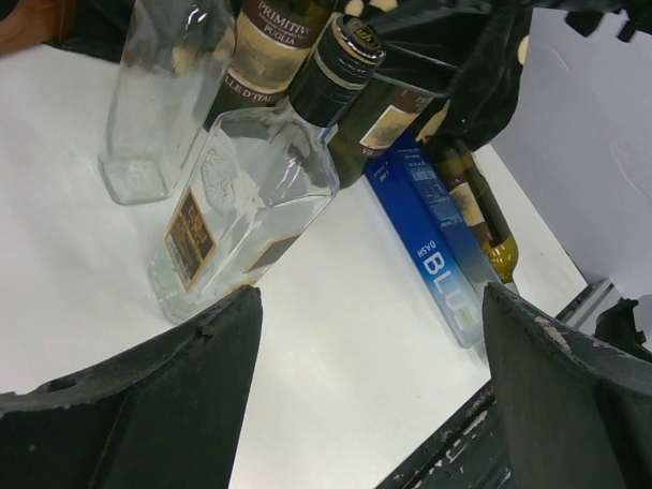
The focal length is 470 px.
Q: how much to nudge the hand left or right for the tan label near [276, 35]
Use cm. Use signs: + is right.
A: -8.2
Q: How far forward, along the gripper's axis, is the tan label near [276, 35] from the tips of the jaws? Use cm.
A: 30.3
